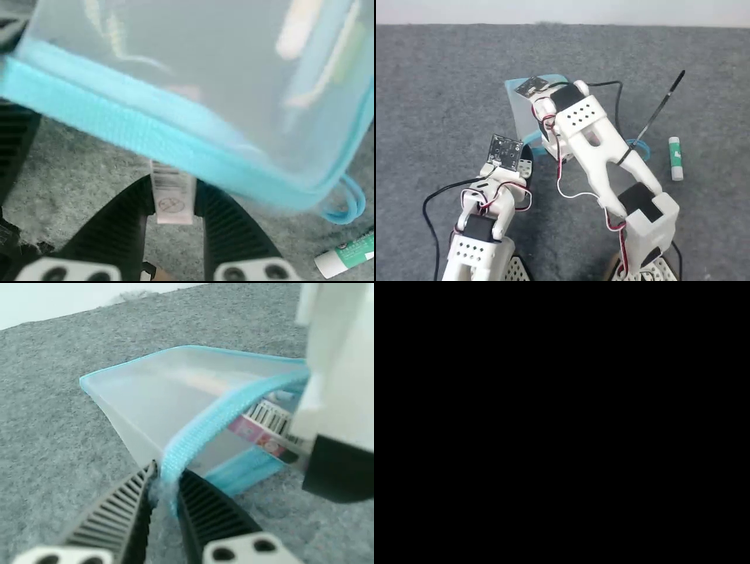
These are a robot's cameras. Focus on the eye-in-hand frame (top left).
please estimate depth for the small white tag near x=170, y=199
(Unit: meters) about 0.114 meters
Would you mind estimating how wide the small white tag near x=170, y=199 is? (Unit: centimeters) about 1.8 centimeters
